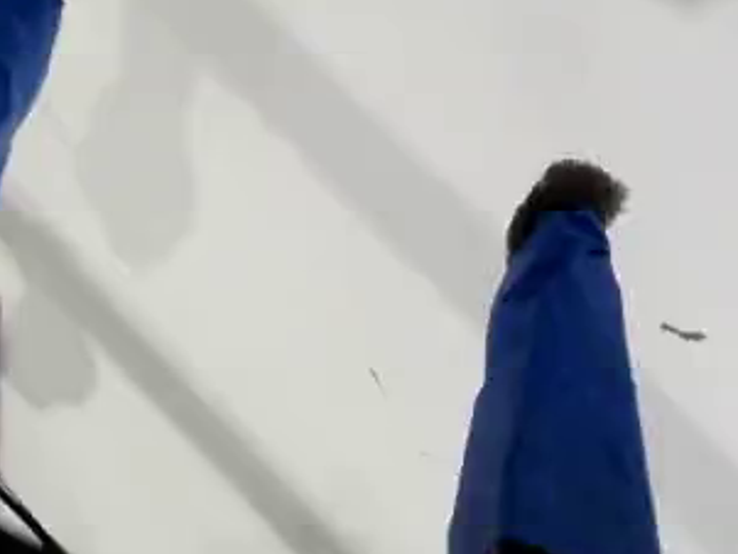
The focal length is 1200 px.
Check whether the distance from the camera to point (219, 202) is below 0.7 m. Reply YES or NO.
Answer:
YES
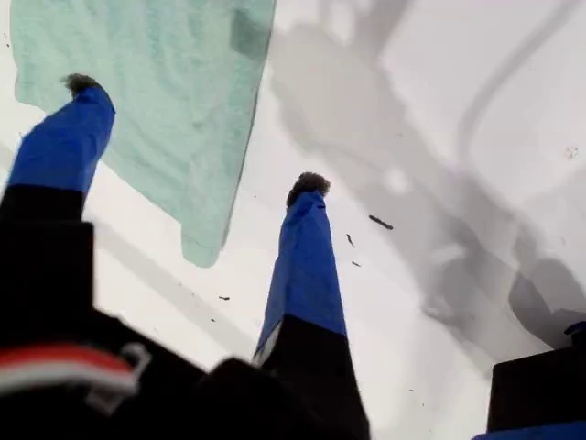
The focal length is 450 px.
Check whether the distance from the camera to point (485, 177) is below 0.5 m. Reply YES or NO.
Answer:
YES
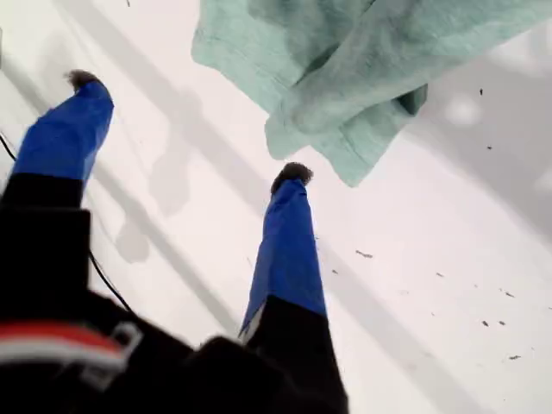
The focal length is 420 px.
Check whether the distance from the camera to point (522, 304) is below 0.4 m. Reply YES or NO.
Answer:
YES
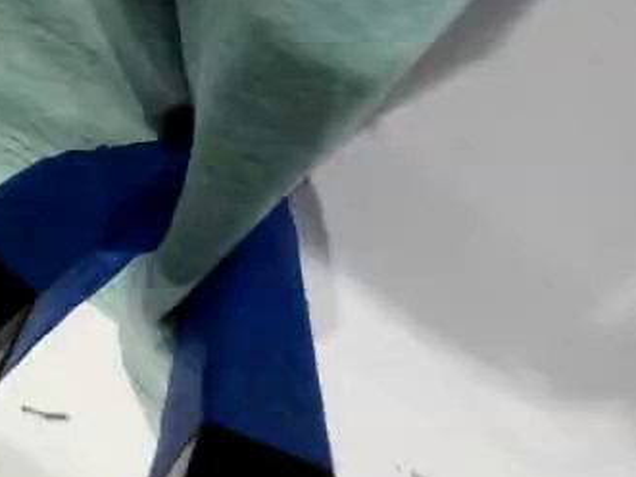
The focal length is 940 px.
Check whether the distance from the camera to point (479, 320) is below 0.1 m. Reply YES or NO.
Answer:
NO
